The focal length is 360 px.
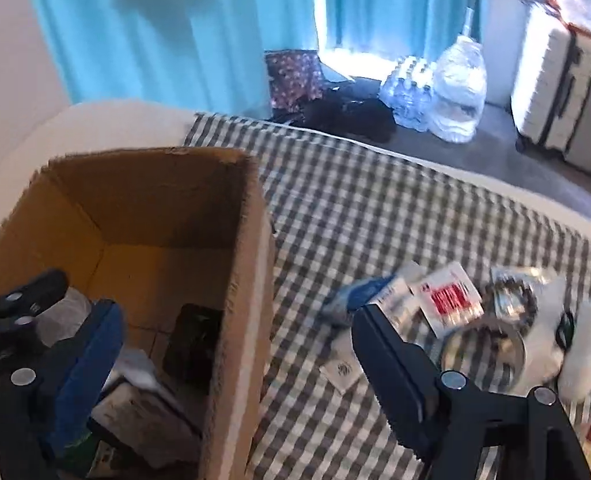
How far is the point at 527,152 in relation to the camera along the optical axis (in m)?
1.39

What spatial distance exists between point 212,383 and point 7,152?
62.8 cm

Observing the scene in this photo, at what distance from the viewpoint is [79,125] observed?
543 mm

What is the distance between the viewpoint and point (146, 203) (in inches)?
12.77

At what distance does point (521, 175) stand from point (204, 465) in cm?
160.3

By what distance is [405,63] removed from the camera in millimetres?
1504

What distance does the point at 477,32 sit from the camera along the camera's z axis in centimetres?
143.8

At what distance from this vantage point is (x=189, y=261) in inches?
14.83

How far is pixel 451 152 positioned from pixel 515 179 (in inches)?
12.49

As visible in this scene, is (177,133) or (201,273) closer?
(201,273)

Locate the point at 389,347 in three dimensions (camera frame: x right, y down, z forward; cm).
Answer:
(2.7, 3.1, 9.6)

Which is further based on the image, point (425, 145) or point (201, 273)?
point (425, 145)

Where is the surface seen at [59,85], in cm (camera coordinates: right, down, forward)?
(-46.5, -30.7, 54.5)

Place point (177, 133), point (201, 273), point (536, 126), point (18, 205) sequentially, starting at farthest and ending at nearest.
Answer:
point (536, 126), point (177, 133), point (201, 273), point (18, 205)

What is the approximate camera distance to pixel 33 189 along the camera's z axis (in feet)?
0.88

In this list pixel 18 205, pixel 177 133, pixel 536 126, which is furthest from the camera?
pixel 536 126

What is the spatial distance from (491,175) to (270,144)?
1225 millimetres

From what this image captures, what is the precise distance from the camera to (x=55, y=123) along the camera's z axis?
0.55 metres

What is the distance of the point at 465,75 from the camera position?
3.905 ft

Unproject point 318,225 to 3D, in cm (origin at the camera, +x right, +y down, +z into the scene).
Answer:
(2.5, -1.6, 39.4)

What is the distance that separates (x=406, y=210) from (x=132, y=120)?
46.8 centimetres

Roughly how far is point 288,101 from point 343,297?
4.345 ft

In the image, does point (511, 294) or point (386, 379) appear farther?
point (511, 294)
